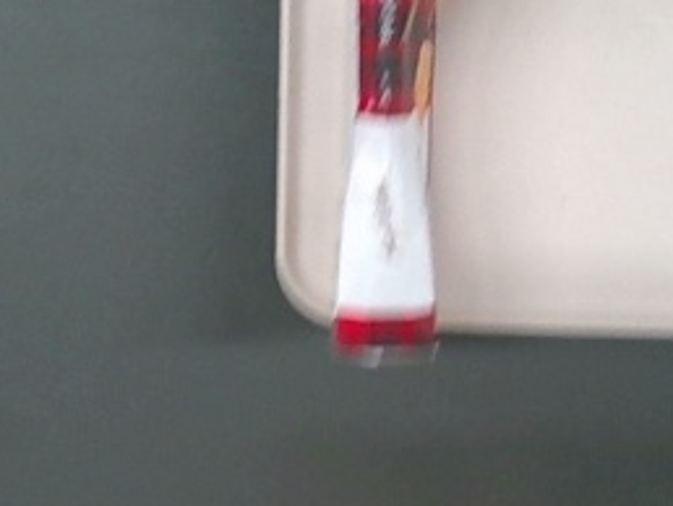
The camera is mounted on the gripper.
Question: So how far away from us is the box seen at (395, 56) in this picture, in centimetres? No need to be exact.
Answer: 37 centimeters

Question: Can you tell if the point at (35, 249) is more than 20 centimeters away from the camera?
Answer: yep

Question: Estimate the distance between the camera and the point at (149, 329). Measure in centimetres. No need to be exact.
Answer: 50 centimeters

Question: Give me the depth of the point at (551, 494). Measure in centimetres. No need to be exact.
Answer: 51 centimeters

